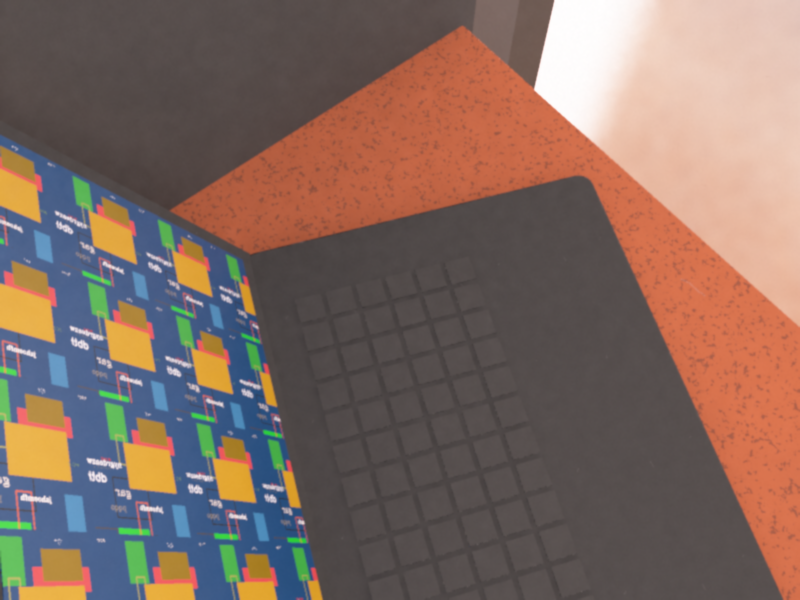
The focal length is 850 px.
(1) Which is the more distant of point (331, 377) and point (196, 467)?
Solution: point (331, 377)
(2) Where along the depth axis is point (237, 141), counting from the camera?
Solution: ~55.2 centimeters
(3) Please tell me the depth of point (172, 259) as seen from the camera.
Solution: ~44.9 centimeters
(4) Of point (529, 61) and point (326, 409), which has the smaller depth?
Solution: point (326, 409)
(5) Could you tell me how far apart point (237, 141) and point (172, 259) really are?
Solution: ~13.3 centimeters
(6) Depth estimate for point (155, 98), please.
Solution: ~47.4 centimeters
